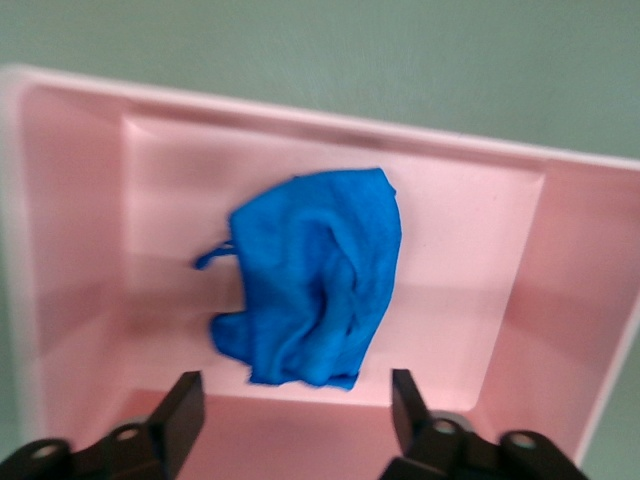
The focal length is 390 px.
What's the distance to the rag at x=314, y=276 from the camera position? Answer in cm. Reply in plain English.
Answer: Seen from the camera, the rag at x=314, y=276 lies at a depth of 26.7 cm.
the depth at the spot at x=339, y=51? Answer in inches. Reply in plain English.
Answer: From the lens, the spot at x=339, y=51 is about 9.8 in away.
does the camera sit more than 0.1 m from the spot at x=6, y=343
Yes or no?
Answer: Yes.
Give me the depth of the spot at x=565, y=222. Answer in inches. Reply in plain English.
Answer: The z-distance from the camera to the spot at x=565, y=222 is 10.2 in.
